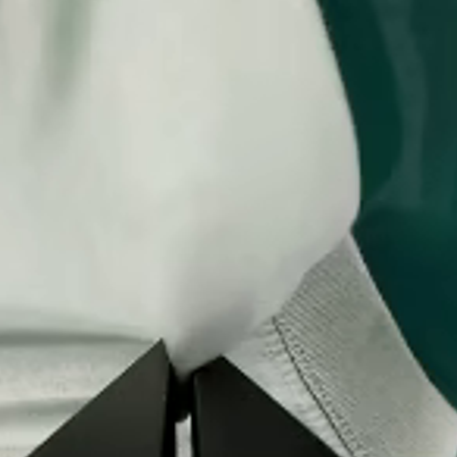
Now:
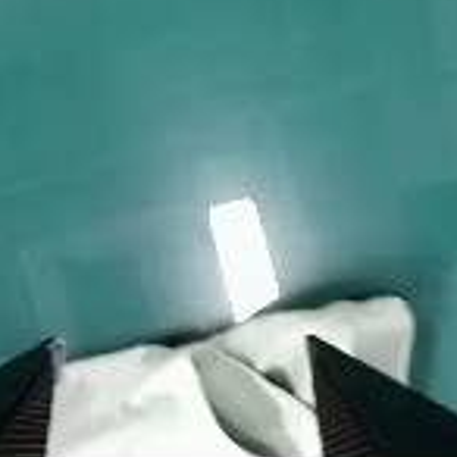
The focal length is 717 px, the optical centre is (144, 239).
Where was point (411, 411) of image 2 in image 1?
on the gripper
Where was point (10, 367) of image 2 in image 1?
on the gripper
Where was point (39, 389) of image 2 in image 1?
on the gripper
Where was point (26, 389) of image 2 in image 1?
on the gripper
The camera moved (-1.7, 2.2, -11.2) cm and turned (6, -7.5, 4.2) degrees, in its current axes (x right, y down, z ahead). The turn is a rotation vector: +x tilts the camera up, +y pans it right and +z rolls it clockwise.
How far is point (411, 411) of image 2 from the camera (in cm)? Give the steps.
Same point in image 1: it moves with the camera, so can't triangulate
Estimated depth ~ 12.2 cm
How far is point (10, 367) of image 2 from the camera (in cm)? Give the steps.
Same point in image 1: it moves with the camera, so can't triangulate
Estimated depth ~ 14.9 cm
